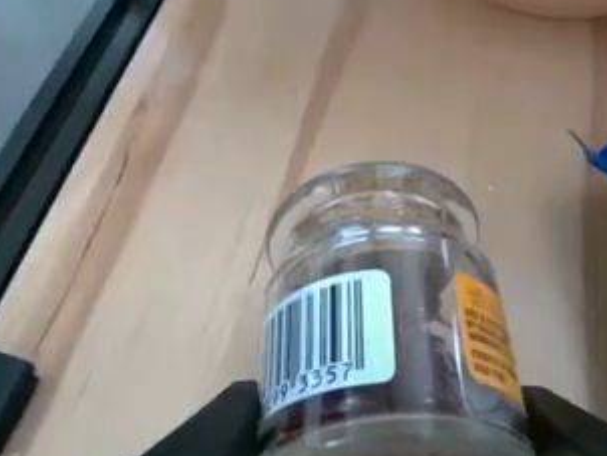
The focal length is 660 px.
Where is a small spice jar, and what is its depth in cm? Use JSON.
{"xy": [396, 450], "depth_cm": 7.7}
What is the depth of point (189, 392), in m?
0.130
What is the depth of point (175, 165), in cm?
16.5
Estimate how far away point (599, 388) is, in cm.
12.5
